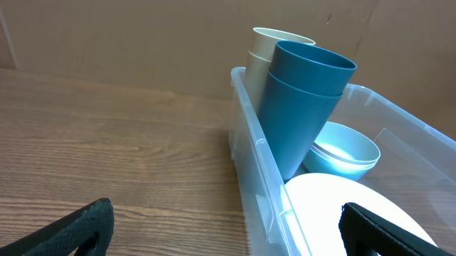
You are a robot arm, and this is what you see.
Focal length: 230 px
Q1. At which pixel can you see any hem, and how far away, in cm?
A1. not in this picture

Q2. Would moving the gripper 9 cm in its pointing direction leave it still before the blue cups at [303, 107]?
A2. yes

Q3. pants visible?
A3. no

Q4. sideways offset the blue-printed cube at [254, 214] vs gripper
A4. not in this picture

